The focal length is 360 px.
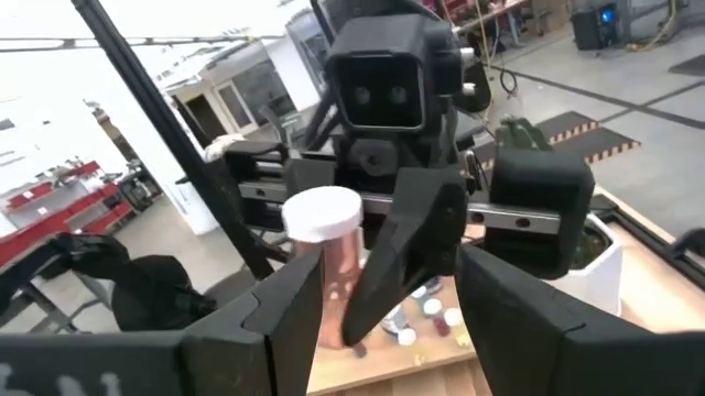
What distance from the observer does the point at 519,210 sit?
16.3 cm

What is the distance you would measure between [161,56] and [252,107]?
1.33m

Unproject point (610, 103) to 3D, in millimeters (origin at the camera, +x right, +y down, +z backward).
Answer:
(2171, -833, -3027)

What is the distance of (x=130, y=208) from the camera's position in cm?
527.3

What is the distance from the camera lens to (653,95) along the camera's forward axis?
2.83 metres

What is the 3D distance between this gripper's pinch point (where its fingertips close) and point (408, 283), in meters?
0.05

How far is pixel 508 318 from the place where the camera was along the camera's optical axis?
7.3cm

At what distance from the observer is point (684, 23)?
363.6cm

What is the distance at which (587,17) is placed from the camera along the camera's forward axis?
4231 mm

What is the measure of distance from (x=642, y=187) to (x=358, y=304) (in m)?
2.48

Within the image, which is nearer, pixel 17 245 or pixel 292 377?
pixel 292 377

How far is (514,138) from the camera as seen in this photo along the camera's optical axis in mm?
439

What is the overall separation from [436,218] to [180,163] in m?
0.65

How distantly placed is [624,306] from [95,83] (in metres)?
4.57

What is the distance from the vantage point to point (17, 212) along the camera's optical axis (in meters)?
4.09

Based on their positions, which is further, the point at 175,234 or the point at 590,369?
the point at 175,234

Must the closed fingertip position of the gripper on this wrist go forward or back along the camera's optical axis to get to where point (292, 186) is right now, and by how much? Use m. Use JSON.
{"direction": "forward", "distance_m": 0.067}

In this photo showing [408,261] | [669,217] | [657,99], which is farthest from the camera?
[657,99]

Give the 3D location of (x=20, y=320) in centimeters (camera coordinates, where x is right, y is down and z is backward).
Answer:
(-314.2, 111.6, -329.2)

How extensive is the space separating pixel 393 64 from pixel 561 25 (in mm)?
6916

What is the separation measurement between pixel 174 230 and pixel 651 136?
535.0 cm

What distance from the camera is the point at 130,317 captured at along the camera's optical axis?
1439 millimetres

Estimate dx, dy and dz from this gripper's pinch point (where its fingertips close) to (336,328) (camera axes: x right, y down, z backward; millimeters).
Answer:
(-18, 27, -19)

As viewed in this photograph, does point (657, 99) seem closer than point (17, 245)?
Yes

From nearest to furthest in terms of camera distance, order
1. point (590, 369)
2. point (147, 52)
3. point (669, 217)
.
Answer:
point (590, 369), point (669, 217), point (147, 52)

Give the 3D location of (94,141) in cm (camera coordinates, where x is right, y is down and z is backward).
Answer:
(-357.0, -80.9, -478.4)

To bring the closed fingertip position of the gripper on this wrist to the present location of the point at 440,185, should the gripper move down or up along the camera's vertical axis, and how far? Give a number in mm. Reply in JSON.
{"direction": "up", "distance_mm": 25}
